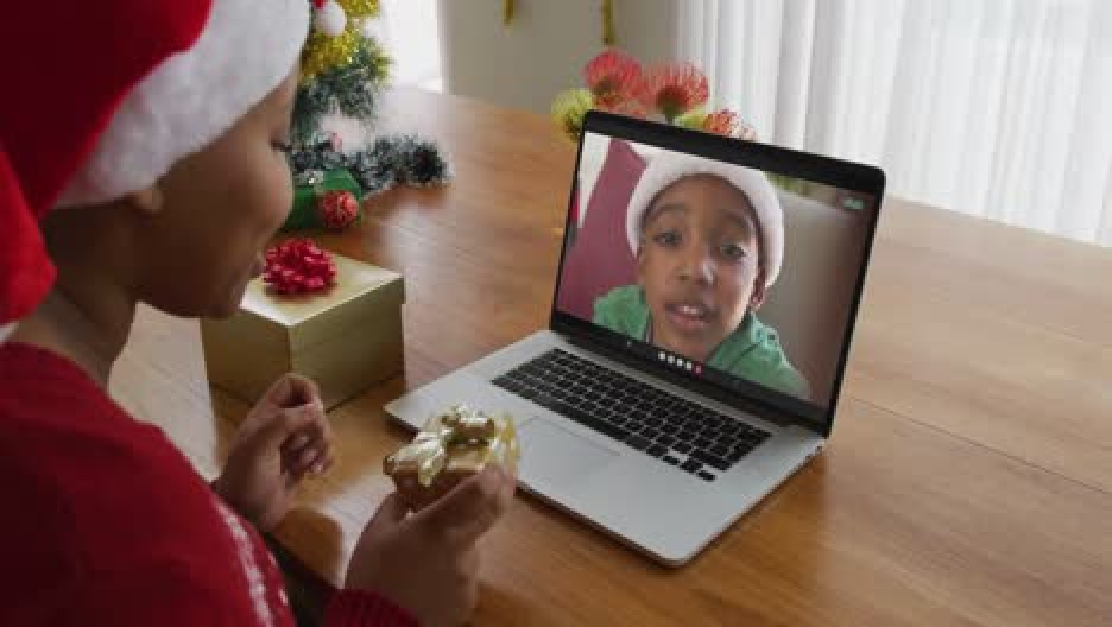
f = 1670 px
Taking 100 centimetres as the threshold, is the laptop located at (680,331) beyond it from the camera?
Yes

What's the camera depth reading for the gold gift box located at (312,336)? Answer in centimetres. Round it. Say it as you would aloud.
One hundred fifty-one centimetres

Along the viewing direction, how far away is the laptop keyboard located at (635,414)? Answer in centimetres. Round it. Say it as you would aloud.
One hundred forty-nine centimetres

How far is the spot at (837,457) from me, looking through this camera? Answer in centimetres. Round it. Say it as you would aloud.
One hundred forty-five centimetres

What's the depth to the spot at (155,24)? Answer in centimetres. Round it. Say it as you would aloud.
One hundred five centimetres

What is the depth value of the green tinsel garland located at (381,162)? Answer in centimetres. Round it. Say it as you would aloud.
Two hundred nine centimetres

